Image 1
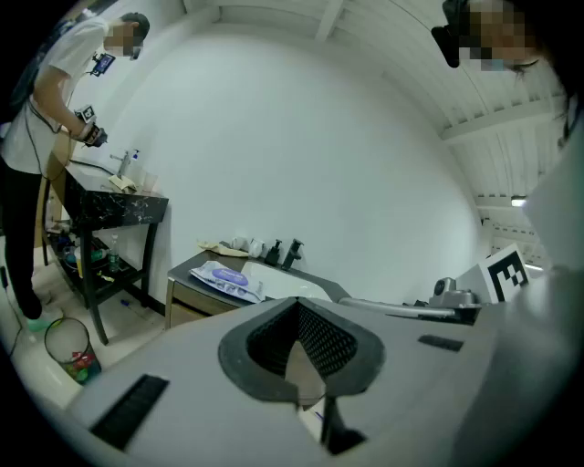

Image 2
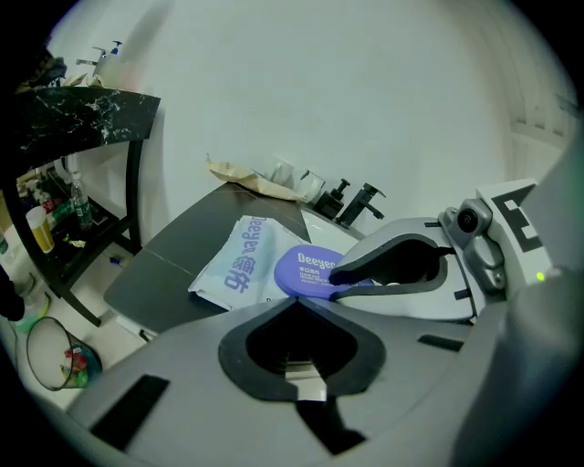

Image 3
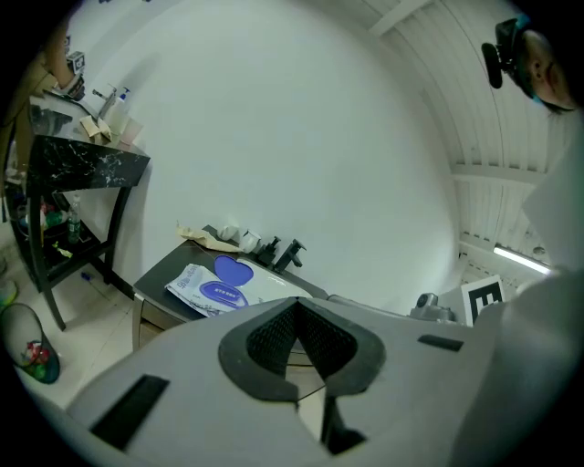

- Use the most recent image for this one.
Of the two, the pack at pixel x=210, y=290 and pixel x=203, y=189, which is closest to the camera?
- The pack at pixel x=210, y=290.
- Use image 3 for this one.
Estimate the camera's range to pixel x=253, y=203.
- 23.8 inches.
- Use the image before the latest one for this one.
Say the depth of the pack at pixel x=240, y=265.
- 3.6 inches.
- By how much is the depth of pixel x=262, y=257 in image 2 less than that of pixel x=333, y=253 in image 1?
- 29.8 inches.
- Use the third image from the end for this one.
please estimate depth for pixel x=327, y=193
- 31.9 inches.
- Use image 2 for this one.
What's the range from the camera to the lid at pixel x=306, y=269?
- 4.8 inches.
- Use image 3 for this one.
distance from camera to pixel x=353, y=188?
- 28.2 inches.
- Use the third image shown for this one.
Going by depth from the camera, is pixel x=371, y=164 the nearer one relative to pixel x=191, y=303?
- Nope.
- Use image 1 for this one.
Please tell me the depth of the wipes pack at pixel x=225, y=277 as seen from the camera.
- 14.4 inches.
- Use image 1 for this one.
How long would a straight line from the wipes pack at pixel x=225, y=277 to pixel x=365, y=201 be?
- 35.7 inches.
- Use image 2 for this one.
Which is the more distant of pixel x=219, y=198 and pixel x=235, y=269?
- Pixel x=219, y=198.
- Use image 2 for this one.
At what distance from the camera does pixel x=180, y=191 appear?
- 16.9 inches.
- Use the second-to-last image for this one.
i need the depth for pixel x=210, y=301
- 2.8 inches.
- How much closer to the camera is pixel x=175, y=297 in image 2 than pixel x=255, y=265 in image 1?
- 24.0 inches.
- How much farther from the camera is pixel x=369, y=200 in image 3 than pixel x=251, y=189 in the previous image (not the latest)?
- 19.2 inches.
